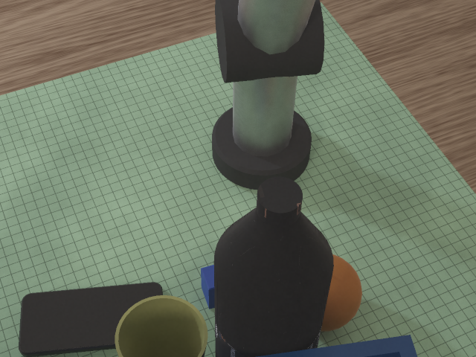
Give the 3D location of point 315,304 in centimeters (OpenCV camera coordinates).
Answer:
(5.6, 9.0, 56.2)

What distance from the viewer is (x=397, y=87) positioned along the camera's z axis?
2.054 metres

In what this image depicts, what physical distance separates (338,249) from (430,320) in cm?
12.4

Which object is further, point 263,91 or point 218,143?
point 218,143

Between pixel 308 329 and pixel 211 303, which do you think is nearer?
pixel 308 329

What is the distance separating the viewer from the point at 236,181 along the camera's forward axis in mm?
904

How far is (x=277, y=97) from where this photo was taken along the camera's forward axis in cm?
82.2

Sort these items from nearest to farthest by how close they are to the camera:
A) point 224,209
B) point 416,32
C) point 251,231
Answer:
point 251,231 → point 224,209 → point 416,32

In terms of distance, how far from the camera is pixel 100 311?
2.618 ft

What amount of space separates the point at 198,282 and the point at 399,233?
232 millimetres

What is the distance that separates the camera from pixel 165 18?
7.257ft

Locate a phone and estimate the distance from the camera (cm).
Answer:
[76, 317], 79.3 cm

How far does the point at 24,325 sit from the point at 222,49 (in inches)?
13.45

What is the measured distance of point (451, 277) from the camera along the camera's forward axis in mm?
839

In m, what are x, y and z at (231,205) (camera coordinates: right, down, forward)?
(-0.007, 0.031, 0.894)

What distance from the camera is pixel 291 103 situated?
2.786 feet

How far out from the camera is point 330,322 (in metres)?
0.755

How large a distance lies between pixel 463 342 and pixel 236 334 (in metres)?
0.307
